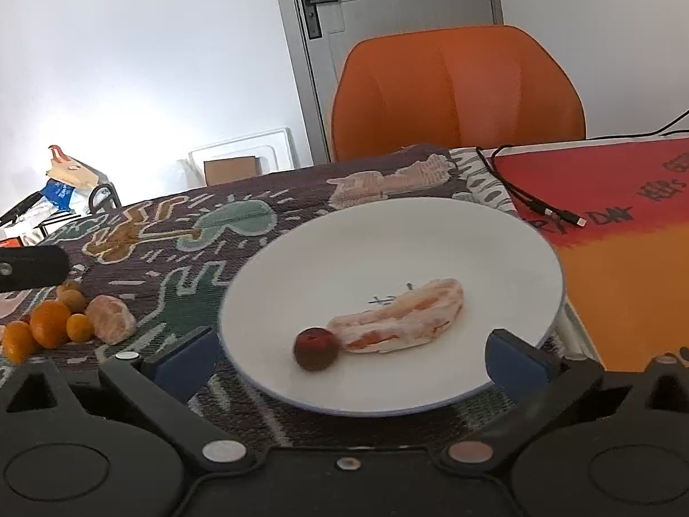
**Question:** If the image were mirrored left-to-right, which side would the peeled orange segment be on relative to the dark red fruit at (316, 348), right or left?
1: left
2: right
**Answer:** 2

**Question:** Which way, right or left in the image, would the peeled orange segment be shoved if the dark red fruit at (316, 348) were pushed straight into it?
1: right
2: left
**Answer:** 2

